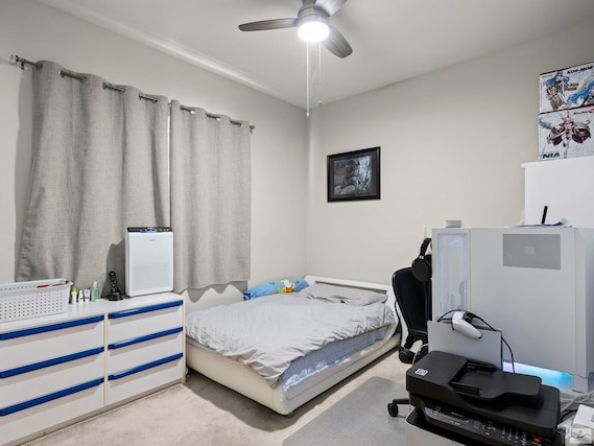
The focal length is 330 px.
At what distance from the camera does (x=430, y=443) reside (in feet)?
3.35

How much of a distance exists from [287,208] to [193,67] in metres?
1.94

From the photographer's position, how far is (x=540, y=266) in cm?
116

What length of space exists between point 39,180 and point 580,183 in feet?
11.9

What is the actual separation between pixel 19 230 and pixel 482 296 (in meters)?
2.85

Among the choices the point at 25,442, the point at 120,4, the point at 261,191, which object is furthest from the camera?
the point at 261,191

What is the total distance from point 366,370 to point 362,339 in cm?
33

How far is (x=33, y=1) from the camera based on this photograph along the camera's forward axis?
7.79 ft

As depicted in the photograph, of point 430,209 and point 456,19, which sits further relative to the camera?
point 430,209

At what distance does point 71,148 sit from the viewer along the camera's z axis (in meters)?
2.50

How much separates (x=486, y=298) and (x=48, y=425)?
2.55 metres

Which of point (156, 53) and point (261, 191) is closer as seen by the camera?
point (156, 53)

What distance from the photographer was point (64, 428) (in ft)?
6.96

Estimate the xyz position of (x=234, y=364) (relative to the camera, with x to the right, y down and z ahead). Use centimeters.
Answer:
(-45, 102, 241)

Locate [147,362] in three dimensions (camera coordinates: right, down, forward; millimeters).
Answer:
(-1113, 1042, 2482)

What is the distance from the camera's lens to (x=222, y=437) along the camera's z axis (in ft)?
6.71

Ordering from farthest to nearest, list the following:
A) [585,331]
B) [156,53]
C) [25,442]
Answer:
[156,53] → [25,442] → [585,331]

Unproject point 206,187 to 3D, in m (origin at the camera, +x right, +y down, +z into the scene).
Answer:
(-0.91, -0.36, 3.33)

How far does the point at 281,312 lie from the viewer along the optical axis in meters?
3.03

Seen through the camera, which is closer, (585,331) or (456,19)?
(585,331)

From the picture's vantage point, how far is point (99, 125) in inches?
103

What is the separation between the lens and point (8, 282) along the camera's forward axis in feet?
7.43

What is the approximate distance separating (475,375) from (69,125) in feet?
9.67
